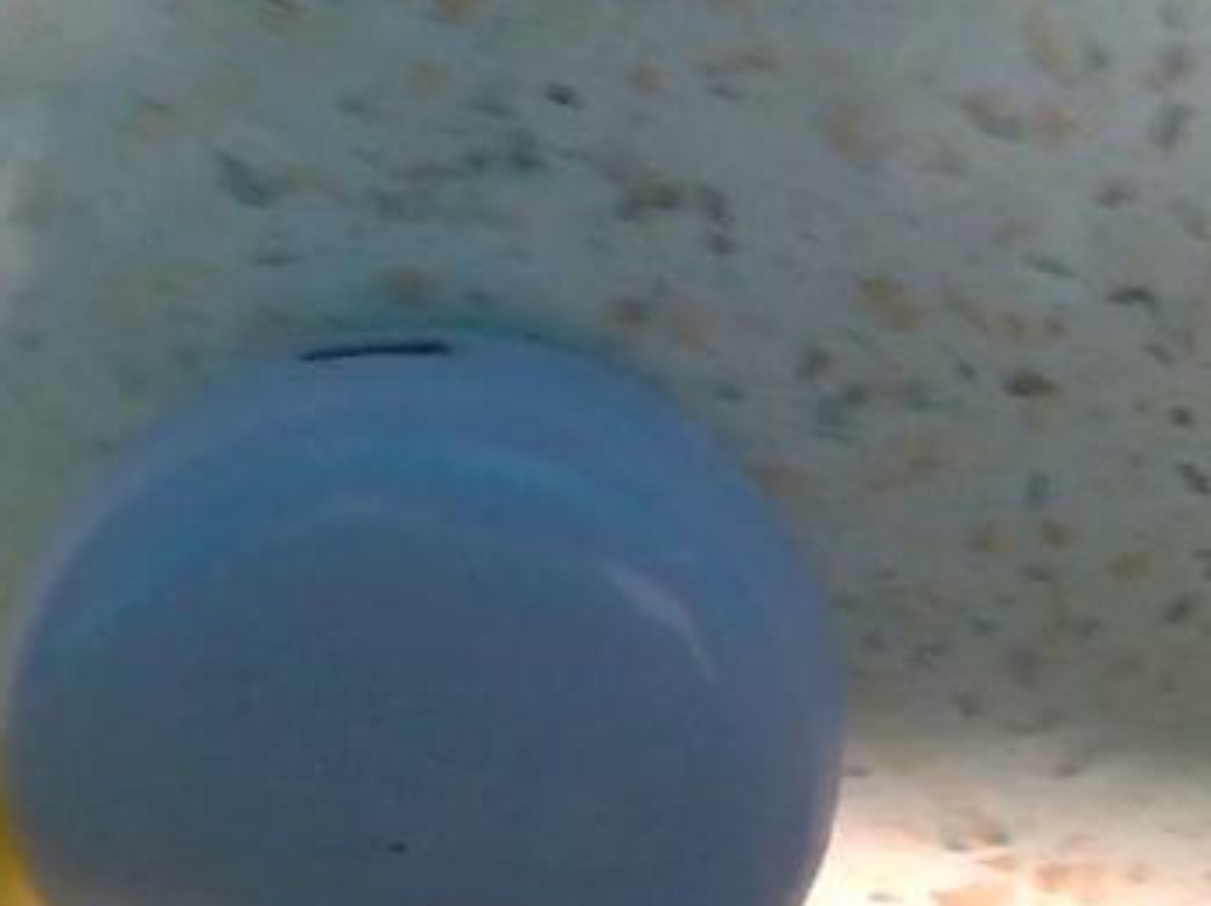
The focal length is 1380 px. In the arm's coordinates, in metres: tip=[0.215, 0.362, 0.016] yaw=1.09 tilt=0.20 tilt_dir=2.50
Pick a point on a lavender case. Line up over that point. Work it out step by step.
Lavender case: pixel (425, 711)
Spot straight below the gripper: (760, 795)
Error right in the picture: about -0.019 m
Error up in the picture: about 0.016 m
Picture right, in the arm's axes = (cos(yaw), sin(yaw)) = (cos(1.09), sin(1.09)) = (0.462, 0.887)
Picture up, in the arm's axes = (-sin(yaw), cos(yaw)) = (-0.887, 0.462)
Move = error right * picture right + error up * picture up = -0.019 * (0.462, 0.887) + 0.016 * (-0.887, 0.462) = (-0.023, -0.009) m
Goal = tip + move = (0.215, 0.362) + (-0.023, -0.009) = (0.192, 0.353) m
Distance to move = sqrt((-0.023)^2 + (-0.009)^2) = 0.025 m
Already lined up (within 0.02 m)? 0.025 >= 0.02, so no
